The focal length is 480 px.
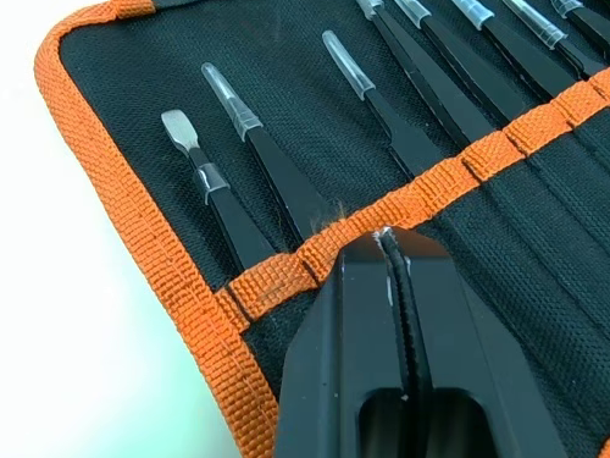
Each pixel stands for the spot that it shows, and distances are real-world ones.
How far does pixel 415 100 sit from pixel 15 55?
0.359 feet

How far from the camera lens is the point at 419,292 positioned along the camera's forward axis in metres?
0.071

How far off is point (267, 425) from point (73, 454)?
0.118ft

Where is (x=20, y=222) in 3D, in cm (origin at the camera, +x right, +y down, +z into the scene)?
(-6.4, -0.1, 11.2)

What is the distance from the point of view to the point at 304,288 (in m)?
0.106

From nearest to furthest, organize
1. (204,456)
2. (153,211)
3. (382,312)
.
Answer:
(382,312), (204,456), (153,211)

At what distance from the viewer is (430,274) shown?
0.075 m

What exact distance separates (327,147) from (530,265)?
56 mm

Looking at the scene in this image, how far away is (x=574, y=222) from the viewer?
11.0 cm

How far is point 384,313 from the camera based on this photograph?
68 millimetres

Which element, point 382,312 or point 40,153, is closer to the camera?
point 382,312

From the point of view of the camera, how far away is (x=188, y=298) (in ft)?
0.346

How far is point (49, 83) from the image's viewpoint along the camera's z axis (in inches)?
5.03

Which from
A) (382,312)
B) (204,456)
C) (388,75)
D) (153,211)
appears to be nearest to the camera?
(382,312)

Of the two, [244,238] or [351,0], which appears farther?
[351,0]

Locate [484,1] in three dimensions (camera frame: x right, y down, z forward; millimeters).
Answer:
(57, -71, 145)

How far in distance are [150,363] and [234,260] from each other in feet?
0.089

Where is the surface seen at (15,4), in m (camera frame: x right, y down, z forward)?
(-0.083, -0.064, 0.140)

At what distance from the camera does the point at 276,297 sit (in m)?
0.105

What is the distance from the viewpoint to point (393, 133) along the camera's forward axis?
0.120 metres

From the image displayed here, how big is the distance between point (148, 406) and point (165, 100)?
7.5 centimetres

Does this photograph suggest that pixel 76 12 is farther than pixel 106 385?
Yes

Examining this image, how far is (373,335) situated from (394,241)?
0.100 feet
